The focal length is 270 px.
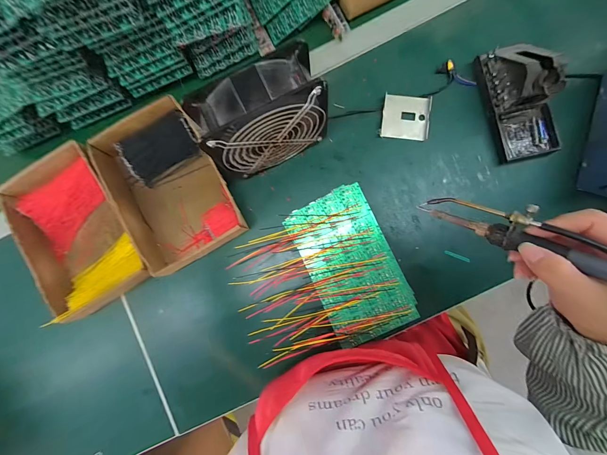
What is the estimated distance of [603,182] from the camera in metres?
0.349

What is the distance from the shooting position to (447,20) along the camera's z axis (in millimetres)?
423

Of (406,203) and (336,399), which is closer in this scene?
(336,399)

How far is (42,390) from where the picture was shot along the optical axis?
461mm

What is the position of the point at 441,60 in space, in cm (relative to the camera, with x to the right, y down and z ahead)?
(21.1, -25.4, 41.2)

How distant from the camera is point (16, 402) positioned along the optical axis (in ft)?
1.467

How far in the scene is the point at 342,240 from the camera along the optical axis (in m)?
0.349

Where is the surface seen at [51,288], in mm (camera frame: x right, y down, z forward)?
(-371, 90, 398)

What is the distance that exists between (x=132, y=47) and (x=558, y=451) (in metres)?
0.632

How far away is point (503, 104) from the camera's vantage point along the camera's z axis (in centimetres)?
38.1

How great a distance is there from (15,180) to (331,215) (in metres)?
0.478

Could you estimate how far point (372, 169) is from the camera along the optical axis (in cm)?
40.9

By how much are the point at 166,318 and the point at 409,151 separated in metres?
0.459

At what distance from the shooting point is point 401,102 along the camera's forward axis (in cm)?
40.4

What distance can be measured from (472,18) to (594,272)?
0.425 metres

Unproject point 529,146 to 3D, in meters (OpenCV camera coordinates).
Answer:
(0.324, -0.116, 0.389)

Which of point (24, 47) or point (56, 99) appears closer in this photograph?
point (24, 47)

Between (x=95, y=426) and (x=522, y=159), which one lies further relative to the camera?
(x=95, y=426)

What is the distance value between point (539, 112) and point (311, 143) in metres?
0.334

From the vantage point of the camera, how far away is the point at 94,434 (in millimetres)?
450

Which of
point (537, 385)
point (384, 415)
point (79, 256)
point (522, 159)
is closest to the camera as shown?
point (384, 415)

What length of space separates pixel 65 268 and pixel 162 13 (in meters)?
0.399

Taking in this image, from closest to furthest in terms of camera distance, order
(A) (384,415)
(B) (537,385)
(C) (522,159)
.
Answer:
(A) (384,415) < (B) (537,385) < (C) (522,159)
